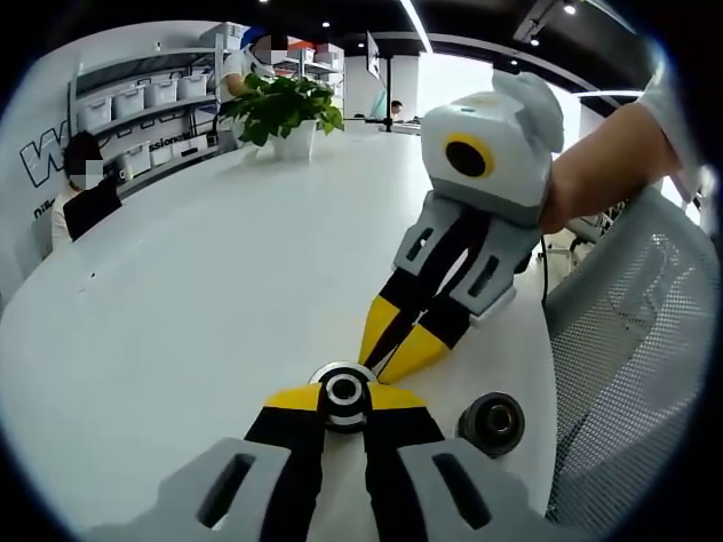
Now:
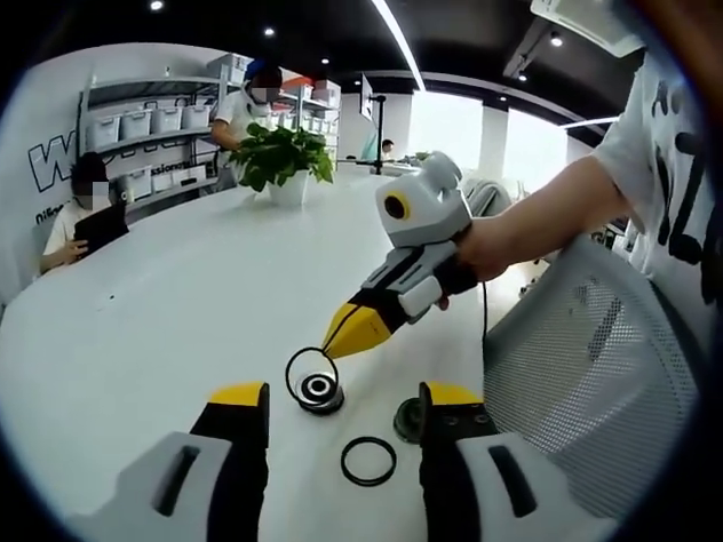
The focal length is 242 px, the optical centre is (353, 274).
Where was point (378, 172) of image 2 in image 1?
[388, 129]
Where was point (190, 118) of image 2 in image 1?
[186, 89]
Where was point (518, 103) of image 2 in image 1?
[530, 68]
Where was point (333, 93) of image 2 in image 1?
[336, 55]
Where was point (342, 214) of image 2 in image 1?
[356, 165]
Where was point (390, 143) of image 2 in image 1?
[399, 104]
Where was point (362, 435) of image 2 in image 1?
hidden
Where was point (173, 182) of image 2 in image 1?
[173, 154]
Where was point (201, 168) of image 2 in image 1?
[202, 138]
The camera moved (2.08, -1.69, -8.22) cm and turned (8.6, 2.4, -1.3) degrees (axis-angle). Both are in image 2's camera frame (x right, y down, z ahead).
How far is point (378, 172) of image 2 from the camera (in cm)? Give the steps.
Same point in image 1: (388, 129)
Lens distortion: too large to triangulate
Depth by eye: about 204.2 cm
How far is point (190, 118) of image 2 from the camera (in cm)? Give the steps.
Same point in image 1: (186, 89)
Lens distortion: too large to triangulate
Depth by eye: about 148.5 cm
